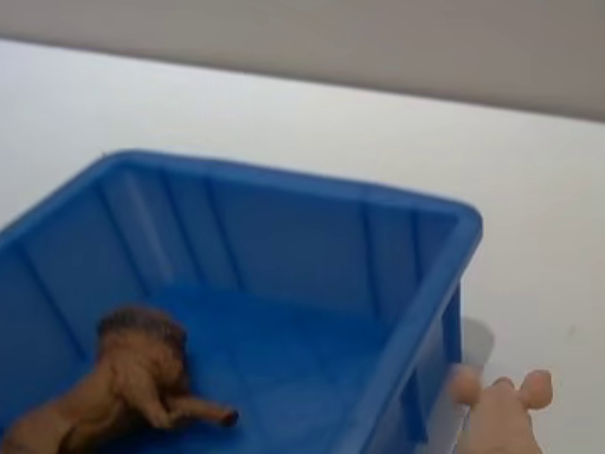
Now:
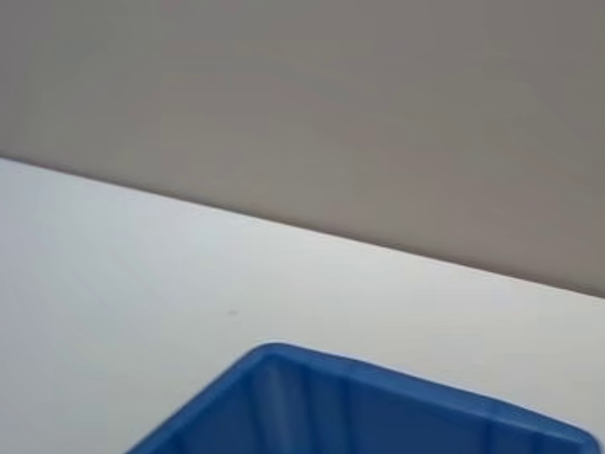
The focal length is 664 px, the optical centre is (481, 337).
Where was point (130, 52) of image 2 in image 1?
out of view
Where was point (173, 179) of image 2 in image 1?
[21, 21]
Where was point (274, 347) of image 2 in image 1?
[125, 154]
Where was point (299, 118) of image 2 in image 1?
out of view
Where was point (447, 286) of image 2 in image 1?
[339, 109]
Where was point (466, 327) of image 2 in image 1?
[359, 146]
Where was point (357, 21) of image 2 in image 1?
out of view
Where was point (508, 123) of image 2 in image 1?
out of view
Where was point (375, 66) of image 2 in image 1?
out of view
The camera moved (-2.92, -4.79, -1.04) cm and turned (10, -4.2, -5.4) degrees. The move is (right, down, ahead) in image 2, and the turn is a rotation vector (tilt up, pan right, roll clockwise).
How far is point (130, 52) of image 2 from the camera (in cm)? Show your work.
In image 1: out of view, so can't triangulate
Estimated depth ~ 58.8 cm
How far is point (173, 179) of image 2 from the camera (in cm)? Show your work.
In image 1: (21, 21)
Lens distortion: too large to triangulate
Estimated depth ~ 64.9 cm
